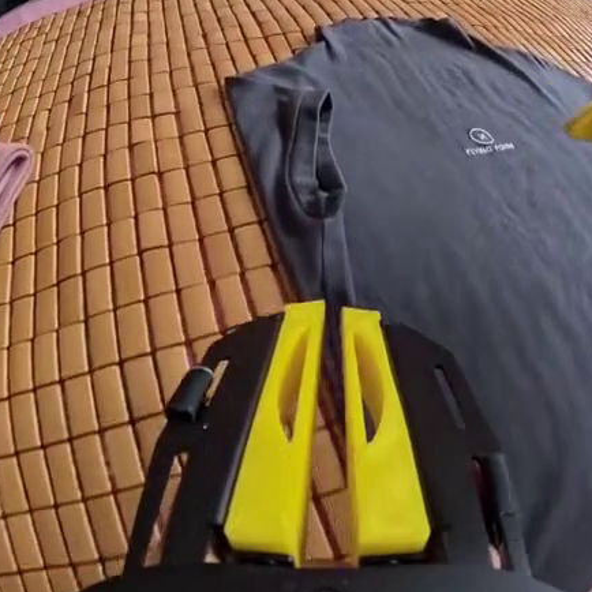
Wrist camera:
Tell me how far into the scene the spot at pixel (573, 501) sits, measured from the camera. Measure in centimeters. Tell me briefly.
Answer:
About 19.4 cm from the camera.
Where along the depth axis is the spot at pixel (78, 501), counting from the camera? Measure in centimeters. Tell me briefly.
Answer:
20.0 cm, roughly.
Which is nearer to us in this shot, the spot at pixel (370, 304) or the spot at pixel (143, 100)? Tell me briefly.
Answer:
The spot at pixel (370, 304), by the look of it.
Quick sanity check: the spot at pixel (156, 259) more than 50 cm out from the camera? Return a boolean.
Answer:
False
